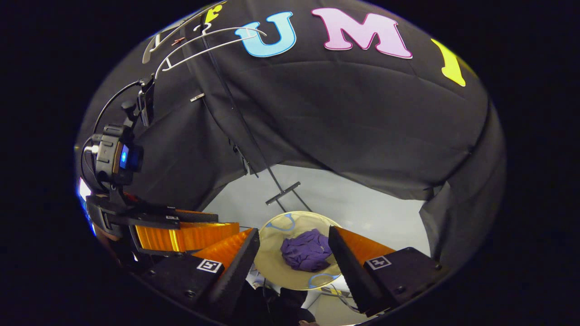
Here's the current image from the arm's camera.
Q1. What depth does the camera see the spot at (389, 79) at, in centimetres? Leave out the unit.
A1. 34.9

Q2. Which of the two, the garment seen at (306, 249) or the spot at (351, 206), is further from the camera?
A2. spot at (351, 206)

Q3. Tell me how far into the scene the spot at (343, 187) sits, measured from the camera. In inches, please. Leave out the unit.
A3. 36.0

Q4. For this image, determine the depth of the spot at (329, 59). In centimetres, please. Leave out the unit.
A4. 40.4

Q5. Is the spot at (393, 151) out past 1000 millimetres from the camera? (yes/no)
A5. No

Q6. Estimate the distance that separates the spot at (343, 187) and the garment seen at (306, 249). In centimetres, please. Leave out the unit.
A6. 54.8

